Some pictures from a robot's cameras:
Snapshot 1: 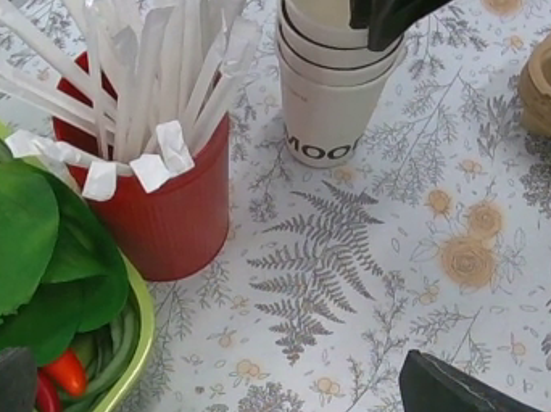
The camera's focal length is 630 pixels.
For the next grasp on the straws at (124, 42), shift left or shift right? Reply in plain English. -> The straws at (124, 42)? left.
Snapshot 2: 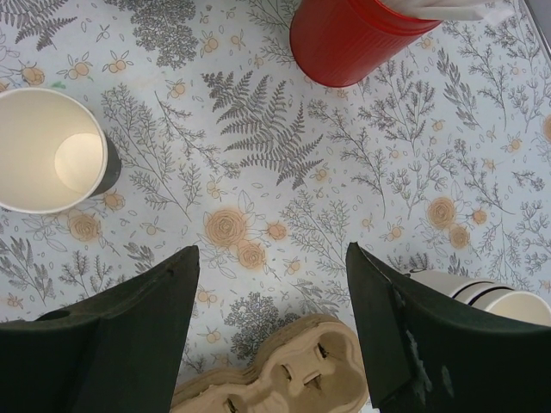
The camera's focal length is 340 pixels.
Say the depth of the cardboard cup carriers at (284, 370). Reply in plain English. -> Depth: 14.0 inches.
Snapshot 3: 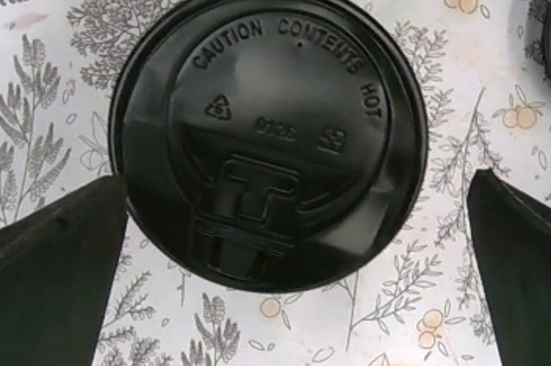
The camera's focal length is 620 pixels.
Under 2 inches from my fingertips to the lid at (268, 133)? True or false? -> true
